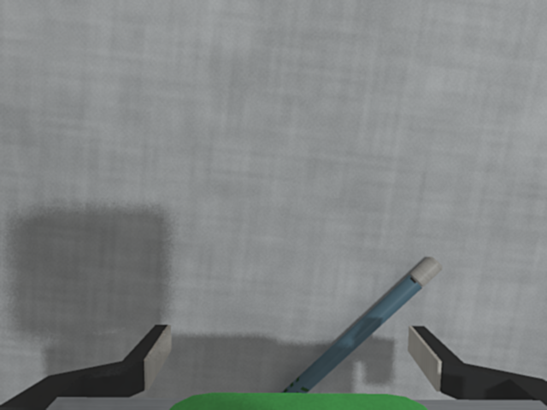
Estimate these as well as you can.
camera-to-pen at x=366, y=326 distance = 18 centimeters
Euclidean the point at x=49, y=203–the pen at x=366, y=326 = 17 centimeters
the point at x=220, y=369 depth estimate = 19 centimeters
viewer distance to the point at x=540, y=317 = 19 centimeters
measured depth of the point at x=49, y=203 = 18 centimeters
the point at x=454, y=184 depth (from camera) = 18 centimeters
